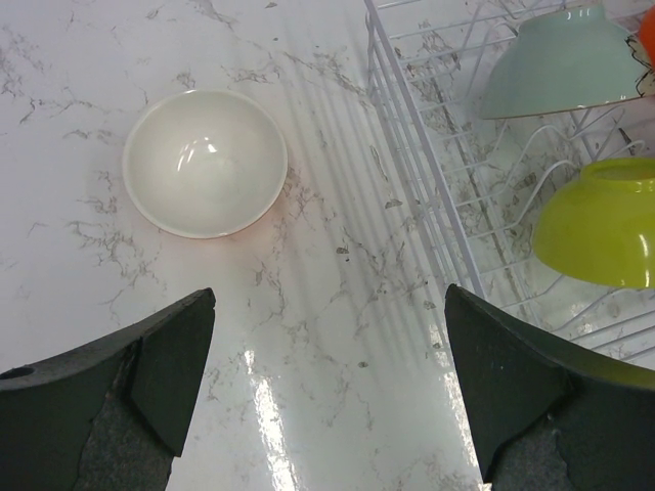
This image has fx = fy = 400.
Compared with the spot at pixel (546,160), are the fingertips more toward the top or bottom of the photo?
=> bottom
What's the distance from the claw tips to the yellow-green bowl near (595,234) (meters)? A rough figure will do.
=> approximately 0.20m
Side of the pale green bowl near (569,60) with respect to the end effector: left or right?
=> right
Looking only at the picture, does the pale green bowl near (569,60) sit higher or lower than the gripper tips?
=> higher
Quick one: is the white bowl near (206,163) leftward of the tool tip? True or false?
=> true
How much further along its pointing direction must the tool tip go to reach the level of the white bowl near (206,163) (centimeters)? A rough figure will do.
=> approximately 19cm
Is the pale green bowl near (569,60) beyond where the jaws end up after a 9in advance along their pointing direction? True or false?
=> false
